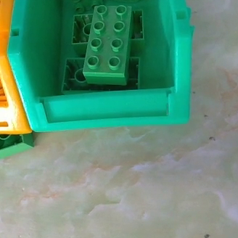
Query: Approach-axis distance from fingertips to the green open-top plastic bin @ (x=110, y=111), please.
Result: 11.1cm.
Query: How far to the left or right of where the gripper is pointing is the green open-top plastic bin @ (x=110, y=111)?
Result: 0.3cm to the left.
